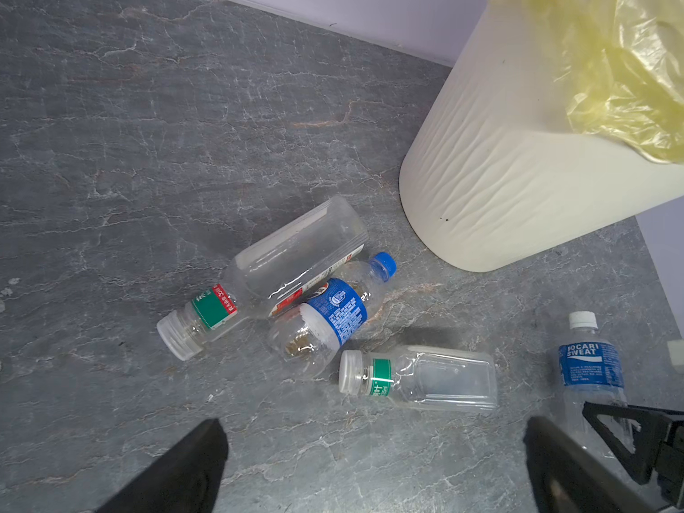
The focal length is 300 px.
**Question:** Is more or less of the red-green label located at (215,307) found on the photo's right half than on its left half? Format: JSON
**Answer:** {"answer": "less"}

**Question:** If the goal is to get the blue label located at (589,360) farther from the photo's vertical midline, should I tap its right or left side? Format: JSON
**Answer:** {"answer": "left"}

**Question:** A crop window is centered on the blue label located at (589,360). To re-center it on the blue-capped bottle located at (307,335), which way should it slide, left or right? Format: JSON
**Answer:** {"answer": "left"}

